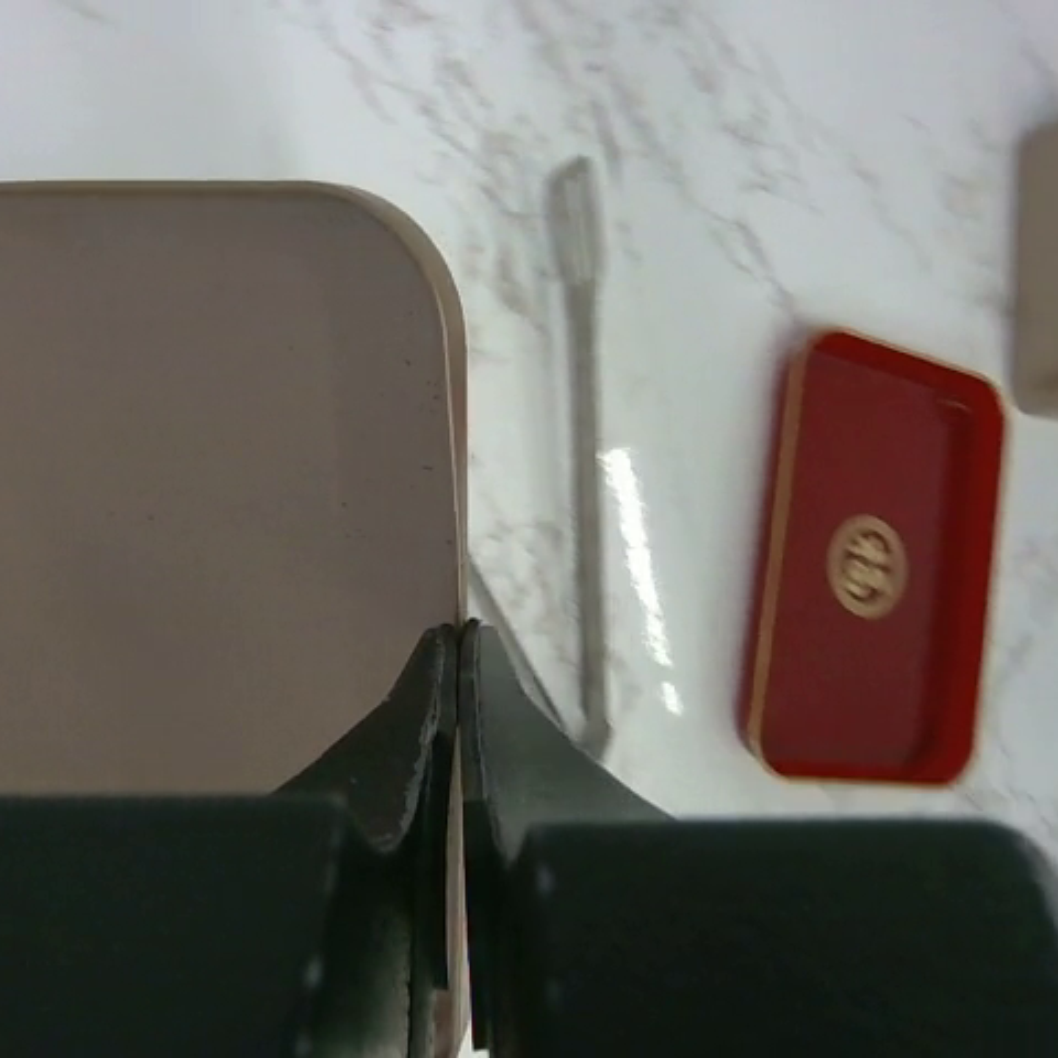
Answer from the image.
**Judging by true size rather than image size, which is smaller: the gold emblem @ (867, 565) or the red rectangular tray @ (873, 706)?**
the gold emblem

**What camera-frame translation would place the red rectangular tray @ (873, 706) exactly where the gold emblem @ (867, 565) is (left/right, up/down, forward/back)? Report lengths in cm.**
0.5 centimetres left, 8.0 centimetres up and 0.2 centimetres back

